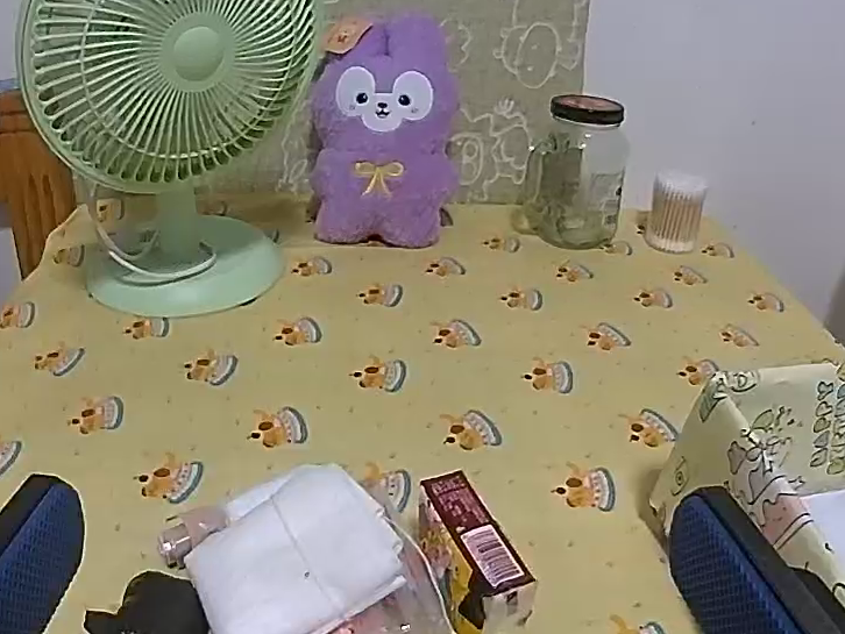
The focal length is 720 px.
Passing an item from the spot of the green desk fan to the spot of the purple plush toy, which image direction does it move: right or left?
Answer: right
From the camera's view, which side of the green desk fan faces away from the purple plush toy, right or left, so a sideways reach there won't hit the purple plush toy?
Answer: left
If the camera's view of one object were obstructed by the other after lining them up, which would be doing the obstructing, the purple plush toy or the green desk fan?
Answer: the green desk fan
